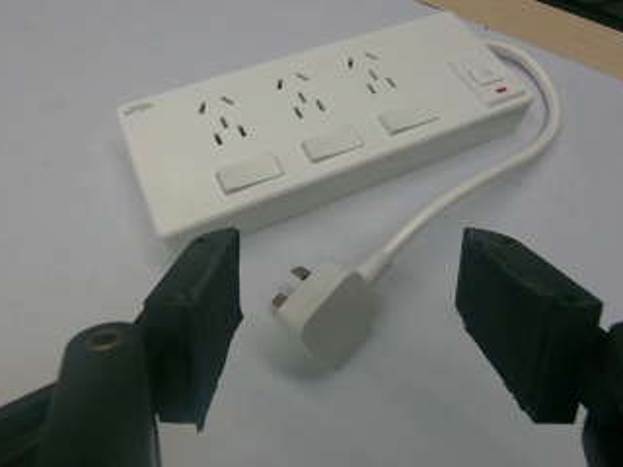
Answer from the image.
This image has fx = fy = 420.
Question: How far away from the viewer does the surface at (407, 199) sit, in inches?
Answer: 9.0 inches

Question: Give me the range from the camera to the surface at (524, 90). Answer in inches.
Answer: 9.3 inches

Question: i need the depth for the surface at (446, 288)
Answer in inches.
Answer: 8.0 inches

Question: Estimate the true distance between the surface at (524, 90) and the surface at (407, 199). Answer in inches.
Answer: 3.6 inches

